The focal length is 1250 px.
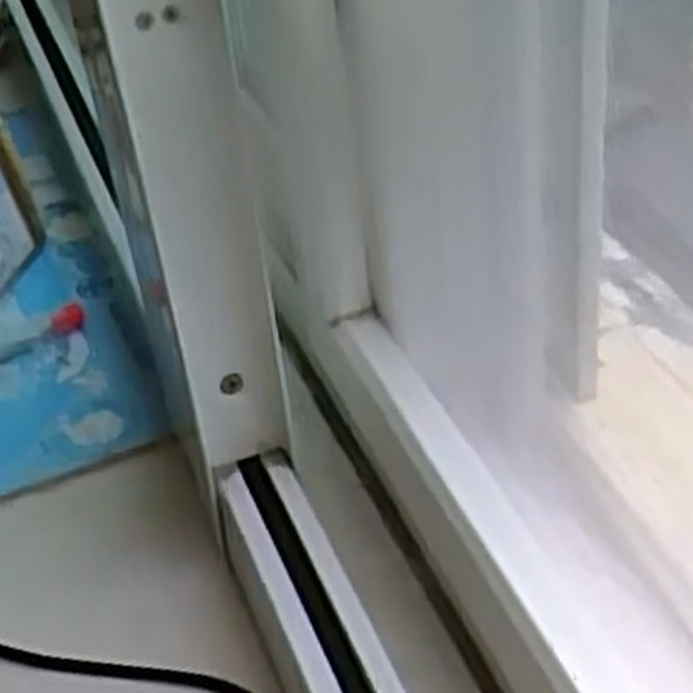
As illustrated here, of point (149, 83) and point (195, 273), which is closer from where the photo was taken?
point (149, 83)

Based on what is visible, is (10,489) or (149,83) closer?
(149,83)

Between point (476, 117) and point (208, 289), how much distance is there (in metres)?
0.12

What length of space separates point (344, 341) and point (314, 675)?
137mm

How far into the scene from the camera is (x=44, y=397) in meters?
0.62

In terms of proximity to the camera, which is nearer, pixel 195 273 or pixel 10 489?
pixel 195 273

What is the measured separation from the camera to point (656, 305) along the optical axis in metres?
0.70

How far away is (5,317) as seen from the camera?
26.46 inches

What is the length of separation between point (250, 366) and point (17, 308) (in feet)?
0.77

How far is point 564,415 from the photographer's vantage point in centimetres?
52.4

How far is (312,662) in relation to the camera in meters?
0.46

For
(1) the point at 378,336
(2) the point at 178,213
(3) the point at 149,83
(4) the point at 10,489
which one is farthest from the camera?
(4) the point at 10,489

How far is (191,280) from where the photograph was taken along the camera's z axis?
476 millimetres

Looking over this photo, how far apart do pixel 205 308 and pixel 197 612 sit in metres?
0.12

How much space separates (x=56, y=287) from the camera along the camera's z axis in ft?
2.25

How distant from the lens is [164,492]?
55.8cm

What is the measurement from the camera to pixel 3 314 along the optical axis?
673 millimetres

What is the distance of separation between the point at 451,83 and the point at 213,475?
0.596 feet

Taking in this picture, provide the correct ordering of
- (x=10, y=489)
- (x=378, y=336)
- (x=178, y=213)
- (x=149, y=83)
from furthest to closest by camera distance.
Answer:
(x=10, y=489)
(x=378, y=336)
(x=178, y=213)
(x=149, y=83)

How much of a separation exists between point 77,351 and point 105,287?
2.40 inches

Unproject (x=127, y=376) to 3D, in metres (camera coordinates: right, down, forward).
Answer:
(-0.113, 0.016, 0.642)

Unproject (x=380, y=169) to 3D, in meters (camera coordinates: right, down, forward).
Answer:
(0.013, -0.071, 0.511)

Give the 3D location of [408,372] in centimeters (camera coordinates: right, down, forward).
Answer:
(2.4, 1.0, 49.5)
